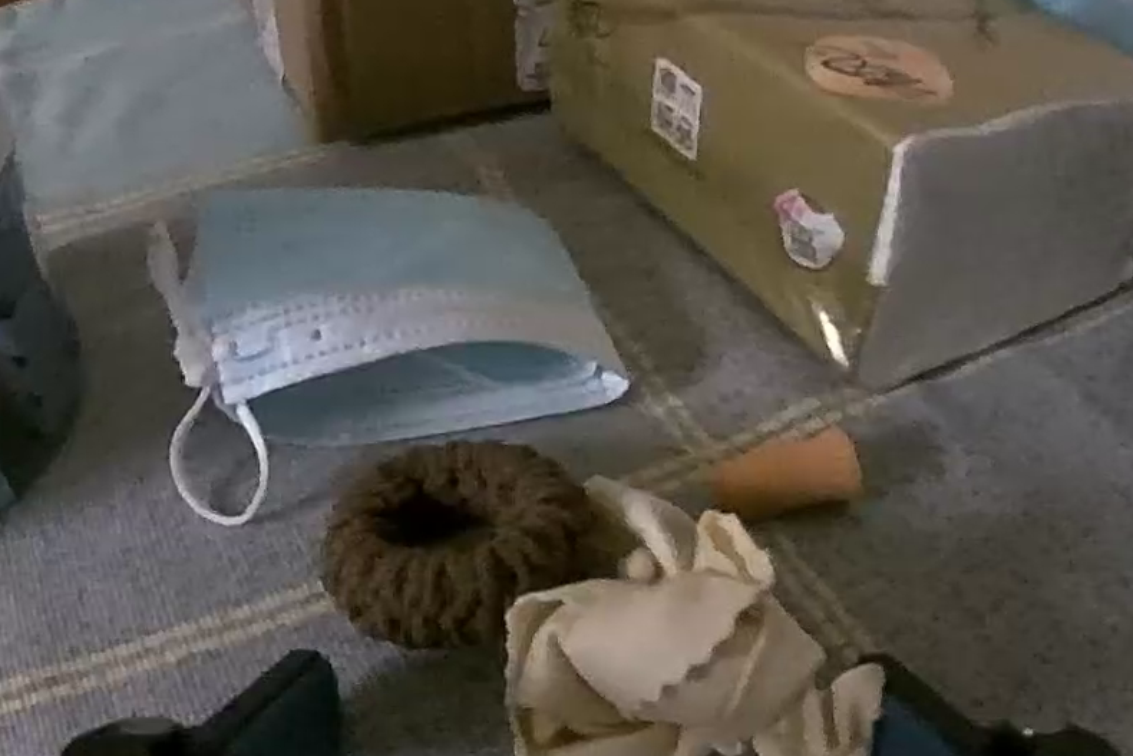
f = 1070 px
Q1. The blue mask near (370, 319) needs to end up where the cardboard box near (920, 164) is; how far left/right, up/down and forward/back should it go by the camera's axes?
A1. 10 centimeters to the right, then 3 centimeters up, then 1 centimeter back

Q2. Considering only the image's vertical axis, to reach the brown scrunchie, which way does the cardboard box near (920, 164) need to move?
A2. down

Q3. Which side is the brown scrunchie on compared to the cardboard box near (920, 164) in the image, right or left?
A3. left

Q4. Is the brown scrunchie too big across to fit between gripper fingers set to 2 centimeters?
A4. yep

